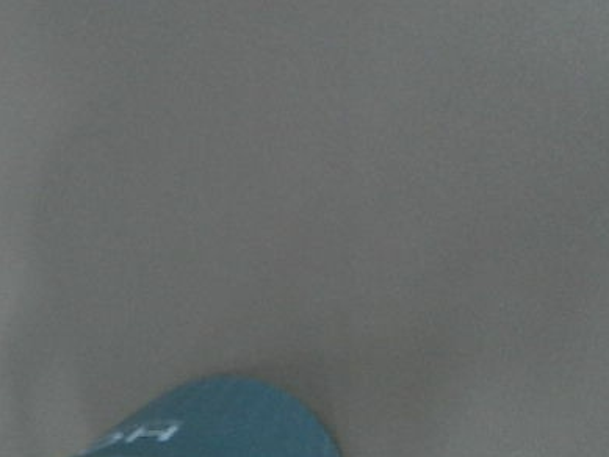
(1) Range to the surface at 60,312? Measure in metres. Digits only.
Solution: 0.238
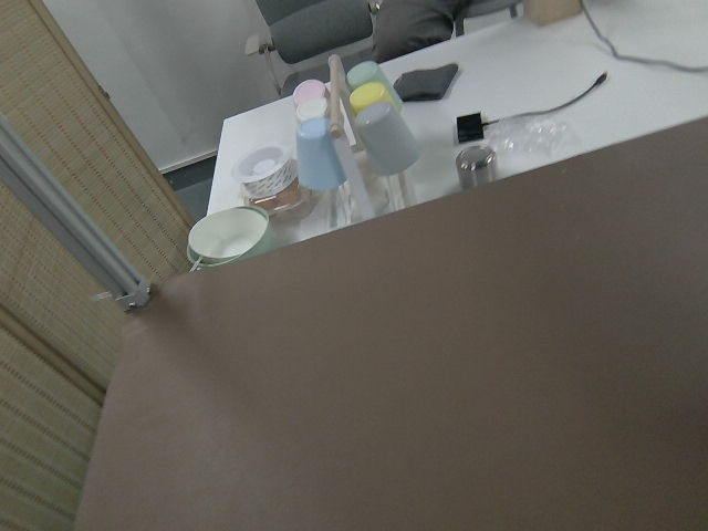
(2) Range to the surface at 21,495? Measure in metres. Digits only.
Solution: 0.816
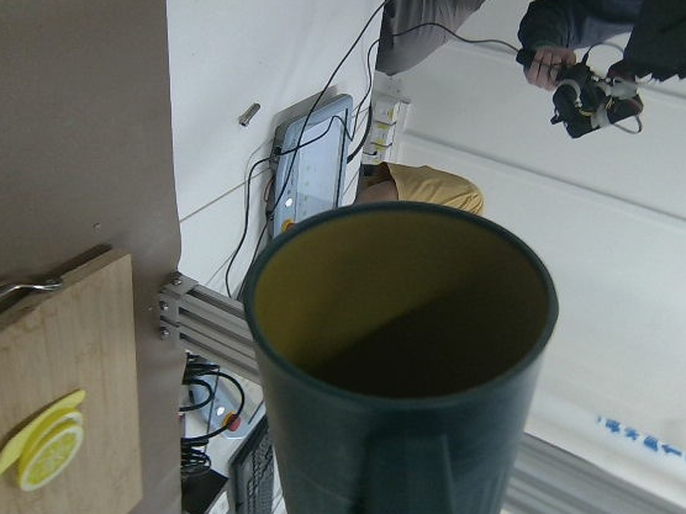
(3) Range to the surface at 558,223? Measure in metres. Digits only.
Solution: 2.329
